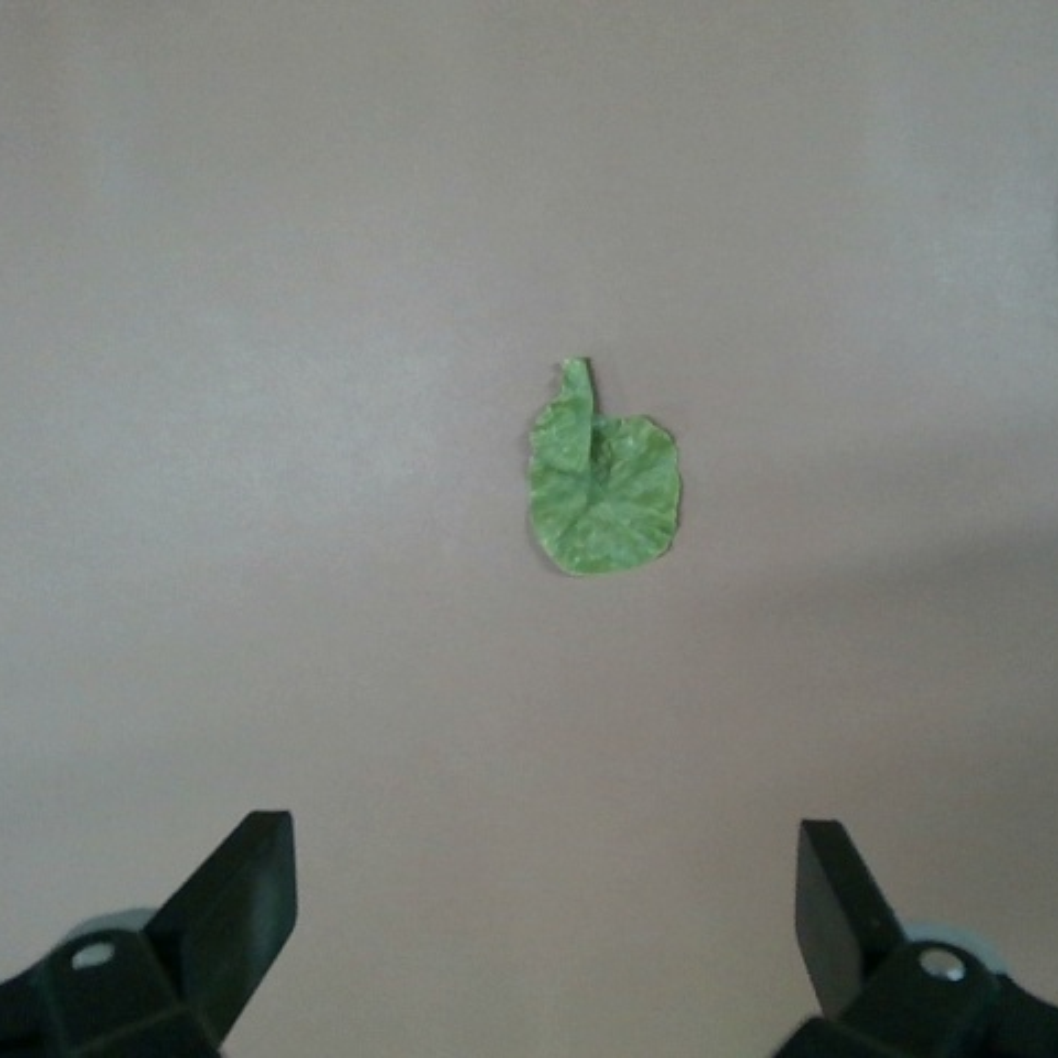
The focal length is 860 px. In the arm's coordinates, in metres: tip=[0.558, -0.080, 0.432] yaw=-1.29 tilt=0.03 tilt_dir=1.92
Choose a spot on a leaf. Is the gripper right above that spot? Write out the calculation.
Leaf: pixel (602, 474)
Where the gripper would land: (606, 572)
Gap right in the picture ≈ -0.001 m
Gap up in the picture ≈ 0.068 m
Picture right, in the arm's axes = (cos(yaw), sin(yaw)) = (cos(-1.29), sin(-1.29)) = (0.277, -0.961)
Picture up, in the arm's axes = (-sin(yaw), cos(yaw)) = (0.961, 0.277)
Move = gap right × picture right + gap up × picture up = -0.001 × (0.277, -0.961) + 0.068 × (0.961, 0.277) = (0.065, 0.020) m
Goal = tip + move = (0.558, -0.080) + (0.065, 0.020) = (0.623, -0.060) m
Distance to move = √(0.065² + 0.020²) = 0.068 m
Lined up (within 0.02 m)? 0.068 ≥ 0.02, so no
